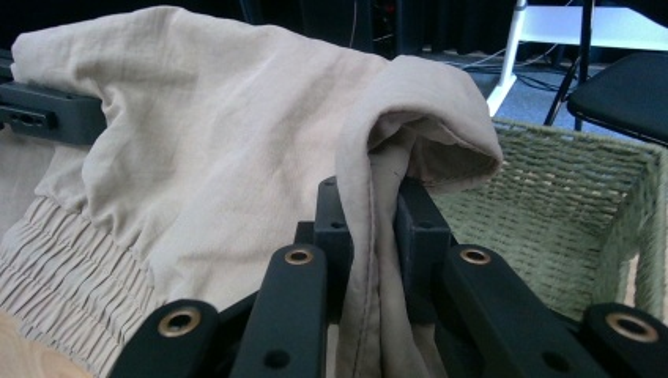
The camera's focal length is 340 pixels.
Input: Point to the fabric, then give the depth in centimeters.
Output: (237, 148), 13.2 cm
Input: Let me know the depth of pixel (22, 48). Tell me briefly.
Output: Close to 16.1 cm.
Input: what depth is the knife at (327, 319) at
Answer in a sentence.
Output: The camera can't see the knife from here.
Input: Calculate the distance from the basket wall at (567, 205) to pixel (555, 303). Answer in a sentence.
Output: It's about 10.3 cm.
